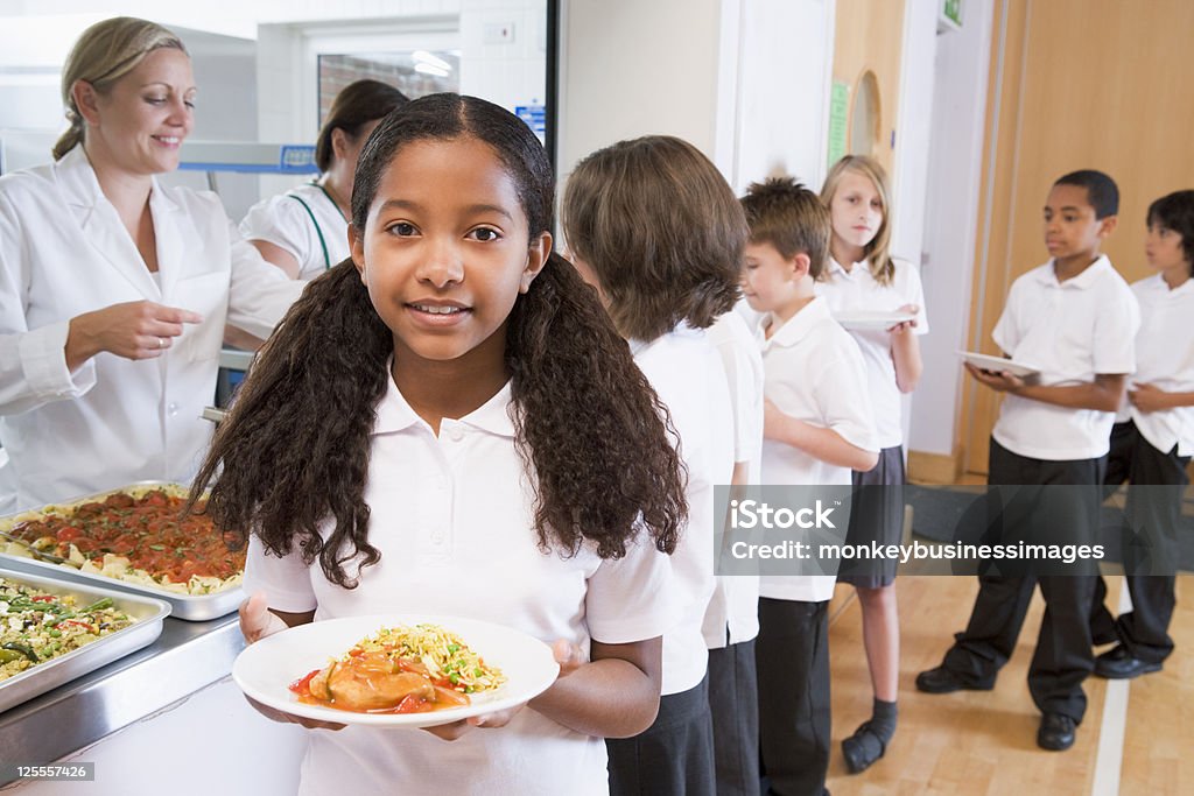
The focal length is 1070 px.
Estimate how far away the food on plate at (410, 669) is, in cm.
89.1
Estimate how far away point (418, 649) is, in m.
0.911
